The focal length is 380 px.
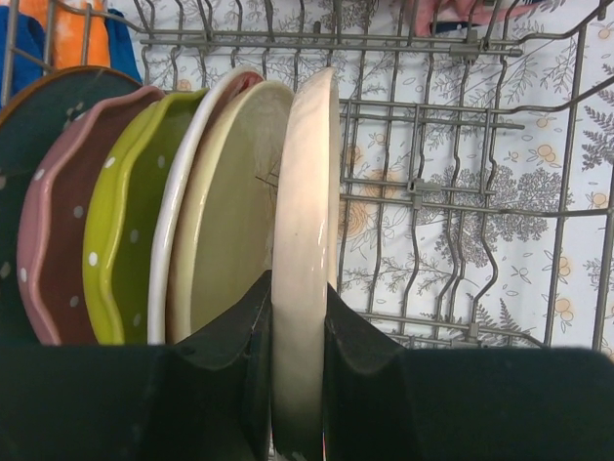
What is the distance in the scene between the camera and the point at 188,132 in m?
0.159

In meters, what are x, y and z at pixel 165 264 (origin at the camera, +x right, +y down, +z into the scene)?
(-0.055, 0.013, 0.147)

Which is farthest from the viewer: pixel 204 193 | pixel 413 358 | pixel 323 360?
pixel 204 193

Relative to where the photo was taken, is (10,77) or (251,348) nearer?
(251,348)

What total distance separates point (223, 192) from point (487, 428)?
0.153 m

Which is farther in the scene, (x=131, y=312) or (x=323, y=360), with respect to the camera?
(x=131, y=312)

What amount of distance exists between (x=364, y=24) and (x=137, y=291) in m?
0.298

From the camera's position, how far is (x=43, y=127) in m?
0.191

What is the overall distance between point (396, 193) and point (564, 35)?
0.572ft

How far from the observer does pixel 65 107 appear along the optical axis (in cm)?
20.4

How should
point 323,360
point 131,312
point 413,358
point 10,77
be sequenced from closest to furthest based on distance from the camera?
point 413,358 < point 323,360 < point 131,312 < point 10,77

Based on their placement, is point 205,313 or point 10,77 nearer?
point 205,313

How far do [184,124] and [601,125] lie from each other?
0.337 metres

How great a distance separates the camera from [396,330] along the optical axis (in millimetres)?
338

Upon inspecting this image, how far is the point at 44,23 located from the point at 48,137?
19.2cm

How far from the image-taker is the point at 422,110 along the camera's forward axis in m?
0.338

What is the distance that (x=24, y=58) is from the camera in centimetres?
29.4

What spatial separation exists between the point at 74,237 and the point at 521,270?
33.3 cm

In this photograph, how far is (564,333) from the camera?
325 mm

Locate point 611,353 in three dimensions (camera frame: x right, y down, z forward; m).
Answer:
(0.254, 0.102, 0.321)

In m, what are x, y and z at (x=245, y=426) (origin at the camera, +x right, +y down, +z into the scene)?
(-0.010, 0.032, 0.062)

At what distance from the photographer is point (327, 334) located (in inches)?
3.38

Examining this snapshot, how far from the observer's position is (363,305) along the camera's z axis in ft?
1.123
